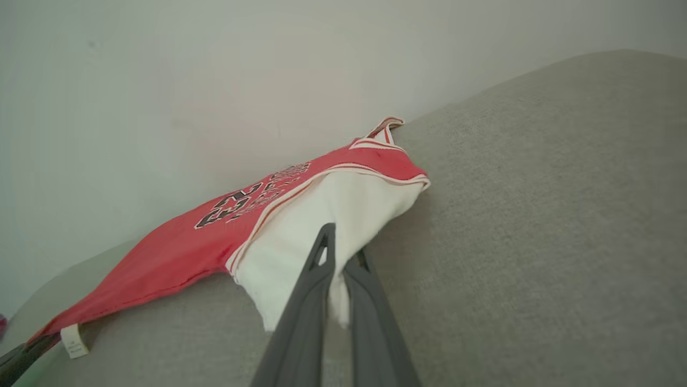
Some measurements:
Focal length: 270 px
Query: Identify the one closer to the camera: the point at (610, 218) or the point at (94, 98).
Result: The point at (610, 218)
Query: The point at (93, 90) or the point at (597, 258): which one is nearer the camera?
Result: The point at (597, 258)
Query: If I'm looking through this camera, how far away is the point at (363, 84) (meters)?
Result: 0.450 m
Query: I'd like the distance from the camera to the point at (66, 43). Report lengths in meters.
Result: 0.395 m
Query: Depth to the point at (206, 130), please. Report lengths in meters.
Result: 0.500 m
